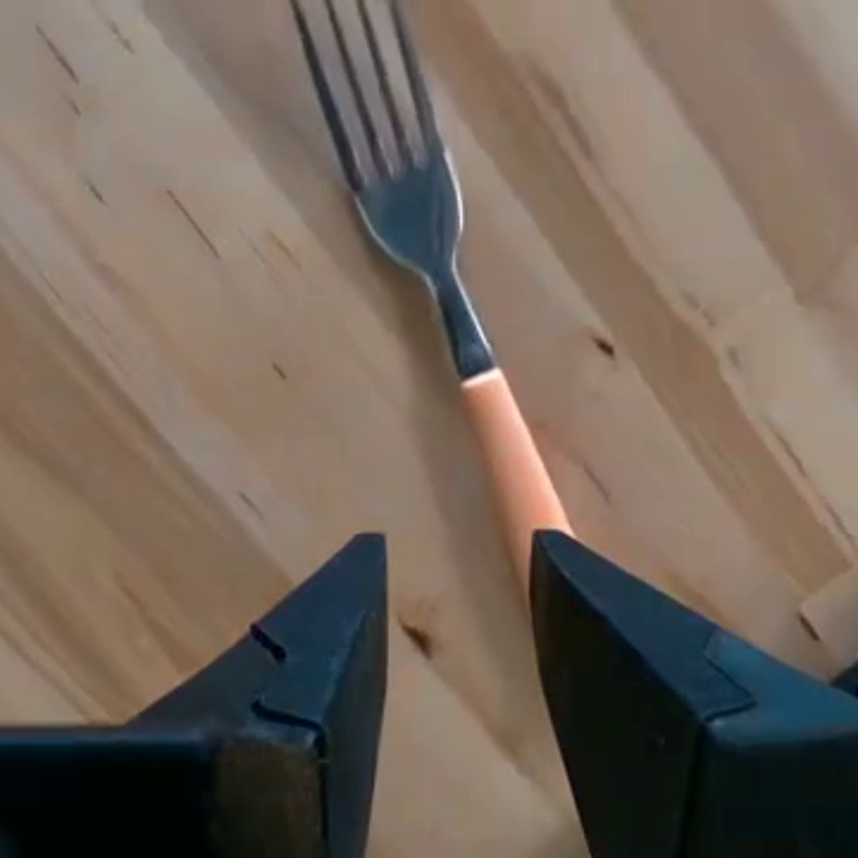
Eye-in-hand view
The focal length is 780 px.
From the end effector fingertips to the fork it is 11.1 centimeters.
To reach the orange handle, the hand has to go right.
